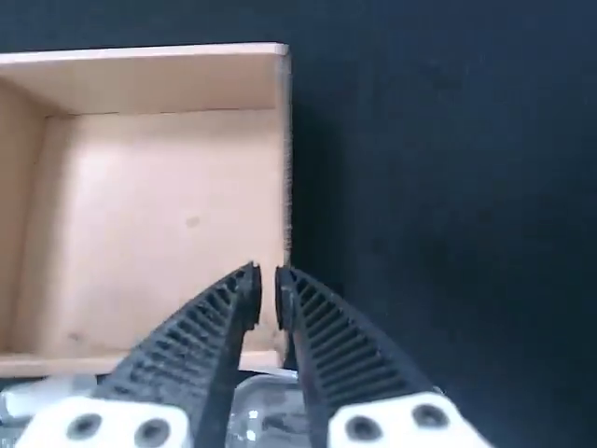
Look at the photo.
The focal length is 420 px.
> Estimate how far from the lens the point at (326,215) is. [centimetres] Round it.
approx. 23 cm
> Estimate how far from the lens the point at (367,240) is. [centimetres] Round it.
approx. 23 cm
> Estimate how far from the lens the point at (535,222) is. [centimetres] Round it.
approx. 22 cm
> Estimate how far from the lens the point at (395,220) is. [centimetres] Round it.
approx. 23 cm
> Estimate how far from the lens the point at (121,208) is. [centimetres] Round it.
approx. 24 cm
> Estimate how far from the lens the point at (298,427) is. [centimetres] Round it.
approx. 21 cm
